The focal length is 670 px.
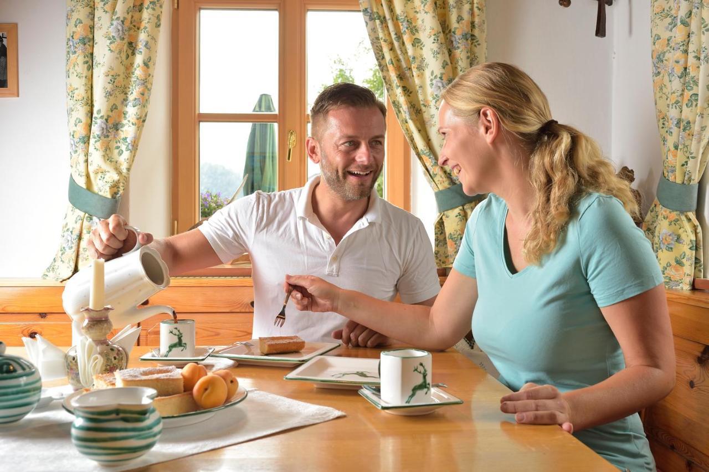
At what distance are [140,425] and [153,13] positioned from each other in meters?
2.53

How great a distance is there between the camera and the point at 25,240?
3047 millimetres

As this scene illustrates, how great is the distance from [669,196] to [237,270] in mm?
1813

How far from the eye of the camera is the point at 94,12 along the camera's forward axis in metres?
2.94

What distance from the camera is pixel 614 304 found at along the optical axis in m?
1.26

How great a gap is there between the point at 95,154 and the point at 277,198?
1212 millimetres

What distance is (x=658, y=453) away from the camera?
245 centimetres

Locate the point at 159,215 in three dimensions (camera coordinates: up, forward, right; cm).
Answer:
(10, 318, -93)

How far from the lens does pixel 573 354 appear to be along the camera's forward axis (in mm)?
1336

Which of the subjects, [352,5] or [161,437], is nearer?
[161,437]

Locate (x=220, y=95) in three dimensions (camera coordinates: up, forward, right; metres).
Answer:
(0.69, 3.25, -0.66)

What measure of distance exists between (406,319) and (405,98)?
1615mm

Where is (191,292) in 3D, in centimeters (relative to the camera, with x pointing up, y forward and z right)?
(-24, 276, -68)

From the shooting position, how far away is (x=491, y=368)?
9.51 ft

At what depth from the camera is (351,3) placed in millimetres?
3240

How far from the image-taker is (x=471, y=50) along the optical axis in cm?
305

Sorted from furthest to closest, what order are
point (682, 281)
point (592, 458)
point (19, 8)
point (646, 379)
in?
1. point (19, 8)
2. point (682, 281)
3. point (646, 379)
4. point (592, 458)

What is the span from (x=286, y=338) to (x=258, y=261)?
1.84ft

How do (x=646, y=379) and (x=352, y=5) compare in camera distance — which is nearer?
(x=646, y=379)

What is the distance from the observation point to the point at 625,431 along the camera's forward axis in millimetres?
1299

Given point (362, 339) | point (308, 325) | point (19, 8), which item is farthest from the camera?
point (19, 8)

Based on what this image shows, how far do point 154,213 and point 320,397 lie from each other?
2.21 m

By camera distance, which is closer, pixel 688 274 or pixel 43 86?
pixel 688 274
